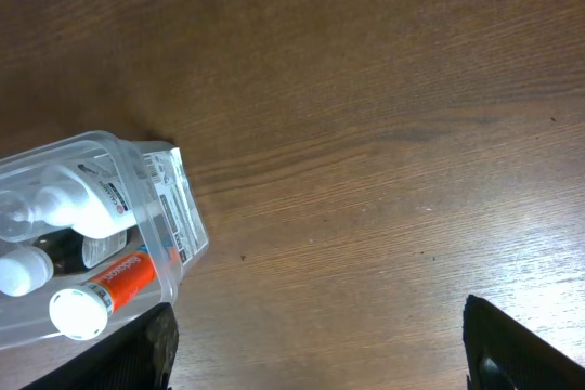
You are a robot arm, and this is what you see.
If the camera image were accidentally flipped horizontally once, which side of the gripper would the white cap at (x=21, y=270) be on, right or left? right
Reading the photo right to left like a line of Arabic text, do you come to the bottle at (x=64, y=254) before or after the photo's centre? after
